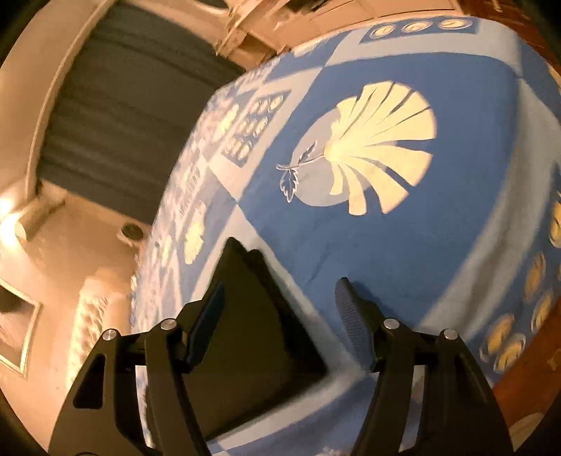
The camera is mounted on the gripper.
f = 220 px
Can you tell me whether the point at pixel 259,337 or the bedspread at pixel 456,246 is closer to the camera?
The bedspread.
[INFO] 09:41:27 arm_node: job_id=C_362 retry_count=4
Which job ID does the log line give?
The log line gives the job ID C_362.
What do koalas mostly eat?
Koalas mostly eat eucalyptus leaves.
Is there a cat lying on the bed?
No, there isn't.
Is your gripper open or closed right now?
My gripper is open.
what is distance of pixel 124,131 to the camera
Roughly 2096 mm.
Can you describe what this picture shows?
A black two-fingered gripper is over a bed with a blue and cream patterned cover, where a dark folded piece of fabric is lying, in a view that is tilted to one side.
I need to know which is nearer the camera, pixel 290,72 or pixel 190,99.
Pixel 290,72.
